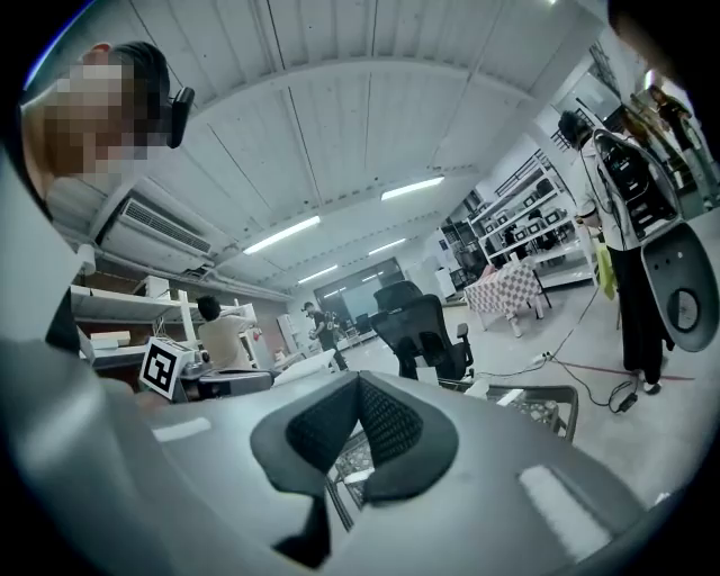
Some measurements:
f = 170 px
quick check: the spot at pixel <396, 217> or the spot at pixel <336, 142> closer to cam?
Answer: spot at pixel <336, 142>
Is the spot at pixel <233, 374> farther from the camera than the spot at pixel <259, 215>, or is it the other way around?
Answer: spot at pixel <259, 215>
Is the separation between the spot at pixel <368, 212> and the camera under 1.5 m? (yes/no)
Answer: No.
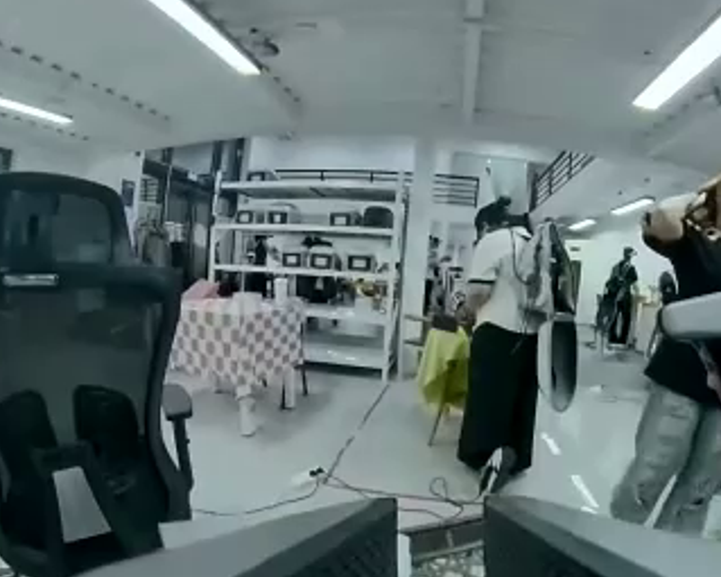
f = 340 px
quick check: the spot at pixel <487, 136> or the spot at pixel <435, 483> closer to cam?
Answer: spot at pixel <435, 483>
Is the spot at pixel <369, 252> farther from the camera than the spot at pixel <462, 571>, or is it the other way around?
Answer: spot at pixel <369, 252>
Is the separation between the spot at pixel <317, 231> and the camera under 2 m? (yes/no)
Answer: No.
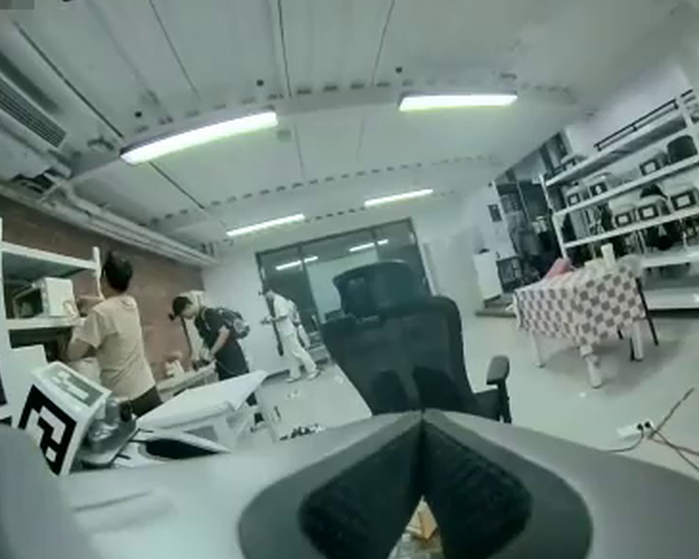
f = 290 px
quick check: the spot at pixel <676, 320> or the spot at pixel <292, 236> closer to cam?
Answer: spot at pixel <676, 320>
Is the spot at pixel <466, 217> farther from the camera than the spot at pixel <313, 180>, or is it the other way around?
Answer: spot at pixel <466, 217>
Is the separation between the spot at pixel <301, 43> and the camera under 1 m? (yes/no)
Answer: No.
